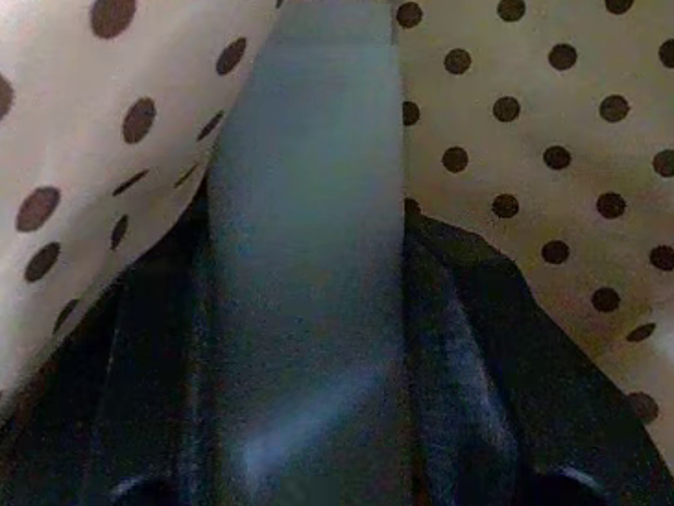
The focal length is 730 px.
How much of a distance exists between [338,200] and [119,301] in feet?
0.092

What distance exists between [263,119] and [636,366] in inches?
2.37

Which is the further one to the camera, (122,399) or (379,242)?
(379,242)

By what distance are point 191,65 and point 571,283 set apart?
0.224 ft

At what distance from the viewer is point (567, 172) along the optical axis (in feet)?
0.352

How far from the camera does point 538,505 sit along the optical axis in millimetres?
64

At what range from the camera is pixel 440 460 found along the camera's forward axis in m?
0.078

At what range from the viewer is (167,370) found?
0.064 m

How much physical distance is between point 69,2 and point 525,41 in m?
0.072

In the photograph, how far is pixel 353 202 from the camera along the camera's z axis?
8.6cm

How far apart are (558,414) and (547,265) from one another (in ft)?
0.152

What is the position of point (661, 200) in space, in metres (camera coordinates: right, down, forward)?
(0.045, -0.008, 0.106)

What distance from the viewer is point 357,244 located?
8.6 cm

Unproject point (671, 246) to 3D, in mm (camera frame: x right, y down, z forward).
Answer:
(46, -1, 106)

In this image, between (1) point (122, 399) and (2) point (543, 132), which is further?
(2) point (543, 132)

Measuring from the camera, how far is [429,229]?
9.1 centimetres

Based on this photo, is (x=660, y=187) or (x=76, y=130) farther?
(x=660, y=187)

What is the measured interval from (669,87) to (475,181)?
30mm

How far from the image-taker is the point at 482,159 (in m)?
0.108

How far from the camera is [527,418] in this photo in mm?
66

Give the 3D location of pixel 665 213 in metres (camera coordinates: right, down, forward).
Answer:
(0.046, -0.006, 0.106)
